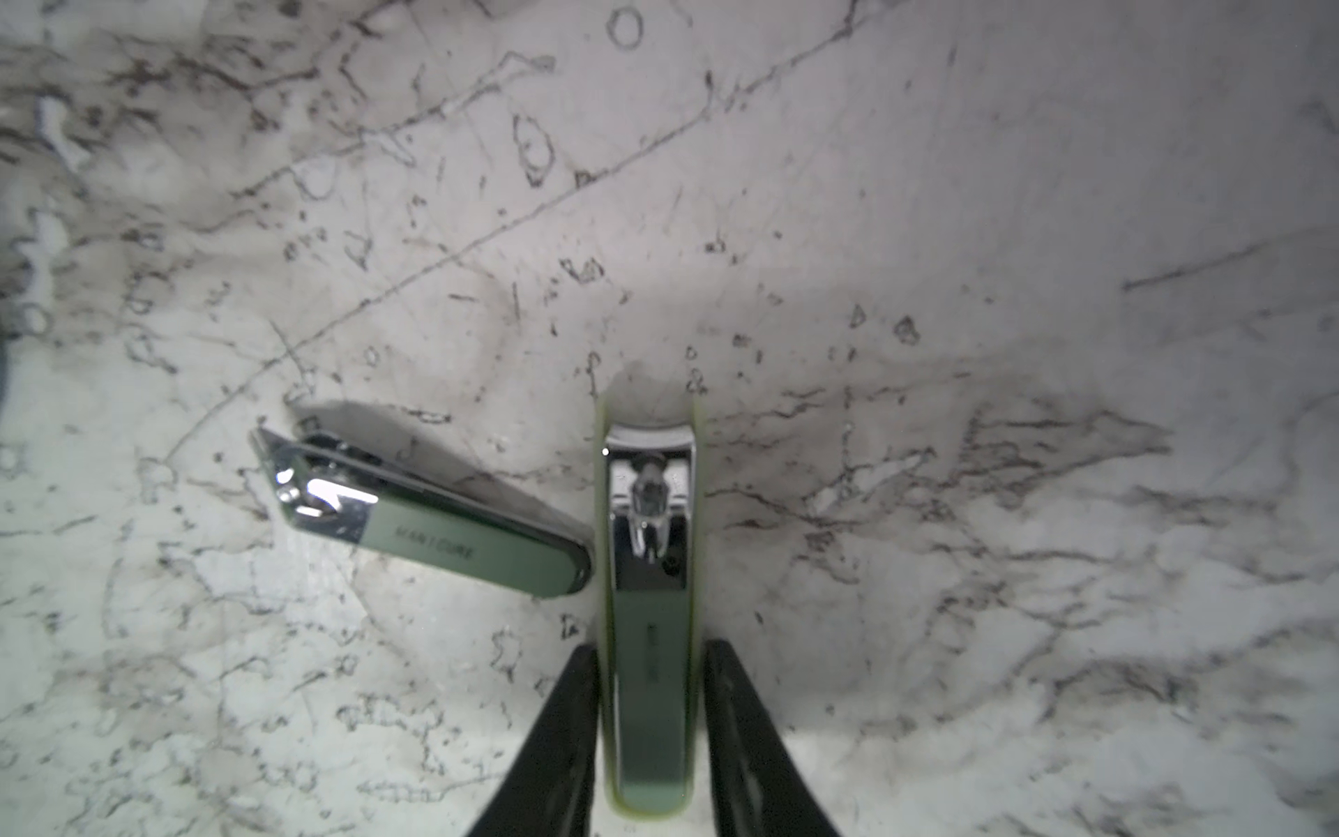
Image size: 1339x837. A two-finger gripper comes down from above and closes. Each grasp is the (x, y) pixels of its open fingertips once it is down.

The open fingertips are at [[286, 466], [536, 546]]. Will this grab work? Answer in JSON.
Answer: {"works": false, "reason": "slips"}

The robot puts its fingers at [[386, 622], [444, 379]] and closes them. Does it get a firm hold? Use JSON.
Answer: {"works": true}

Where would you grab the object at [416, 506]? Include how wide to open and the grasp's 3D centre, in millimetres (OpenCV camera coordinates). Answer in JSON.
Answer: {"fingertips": [[427, 610], [465, 423]], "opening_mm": 37, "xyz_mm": [-39, 20, 88]}

